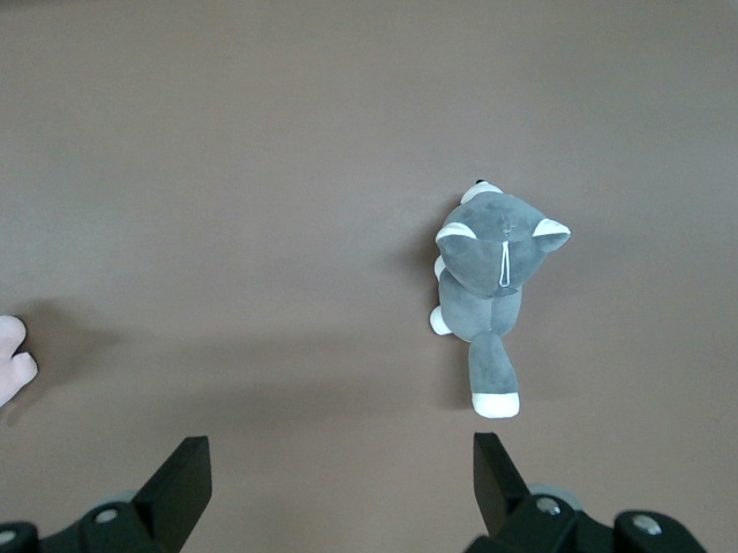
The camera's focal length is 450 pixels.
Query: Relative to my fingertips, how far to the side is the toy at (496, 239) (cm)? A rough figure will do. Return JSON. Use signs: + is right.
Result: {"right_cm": 14}
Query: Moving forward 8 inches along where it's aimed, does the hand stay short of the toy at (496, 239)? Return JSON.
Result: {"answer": true}
